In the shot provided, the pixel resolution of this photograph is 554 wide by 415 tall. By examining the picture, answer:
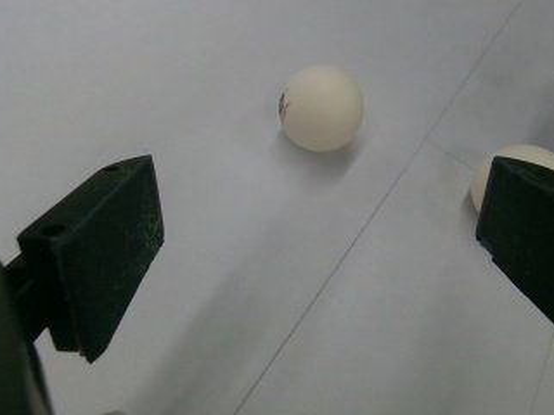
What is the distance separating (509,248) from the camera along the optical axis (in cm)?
8.3

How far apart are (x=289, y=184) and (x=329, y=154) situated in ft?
0.094

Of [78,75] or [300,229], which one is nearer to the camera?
[300,229]

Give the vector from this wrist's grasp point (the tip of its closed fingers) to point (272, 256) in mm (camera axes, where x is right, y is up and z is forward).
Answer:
(-12, -26, 53)

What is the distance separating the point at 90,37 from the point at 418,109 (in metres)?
0.190

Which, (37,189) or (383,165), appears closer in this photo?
(37,189)

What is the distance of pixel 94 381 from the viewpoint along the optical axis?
131 millimetres

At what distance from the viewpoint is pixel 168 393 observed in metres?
0.131

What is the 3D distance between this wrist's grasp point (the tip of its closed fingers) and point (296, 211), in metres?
0.065

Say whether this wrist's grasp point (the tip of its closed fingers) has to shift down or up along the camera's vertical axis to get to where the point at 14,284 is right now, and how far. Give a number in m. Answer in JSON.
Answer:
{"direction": "down", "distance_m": 0.018}

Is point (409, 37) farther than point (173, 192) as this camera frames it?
Yes

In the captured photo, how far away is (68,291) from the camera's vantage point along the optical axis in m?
0.067

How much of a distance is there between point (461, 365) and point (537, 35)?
0.854 ft

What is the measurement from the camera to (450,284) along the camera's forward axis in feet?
0.533

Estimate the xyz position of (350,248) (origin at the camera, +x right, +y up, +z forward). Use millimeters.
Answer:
(33, -18, 166)

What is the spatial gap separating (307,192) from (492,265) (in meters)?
0.093

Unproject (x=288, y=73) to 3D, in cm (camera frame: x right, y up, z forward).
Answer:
(0.7, 7.8, 21.7)

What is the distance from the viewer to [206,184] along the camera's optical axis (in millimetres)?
174

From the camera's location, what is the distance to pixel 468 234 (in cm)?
17.6

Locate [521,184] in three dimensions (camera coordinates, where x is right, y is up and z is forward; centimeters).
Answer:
(5.3, 0.5, 7.8)

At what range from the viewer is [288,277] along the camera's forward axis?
157 mm

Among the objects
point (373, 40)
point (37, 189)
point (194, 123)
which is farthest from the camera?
point (373, 40)

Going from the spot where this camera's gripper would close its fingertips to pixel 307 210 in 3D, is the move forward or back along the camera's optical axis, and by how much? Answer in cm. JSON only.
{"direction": "forward", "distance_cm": 6.6}

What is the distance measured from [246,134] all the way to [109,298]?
0.129 metres

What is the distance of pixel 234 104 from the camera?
20.1 cm

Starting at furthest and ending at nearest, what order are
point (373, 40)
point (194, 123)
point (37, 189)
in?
point (373, 40), point (194, 123), point (37, 189)

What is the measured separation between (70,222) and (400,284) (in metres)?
0.132
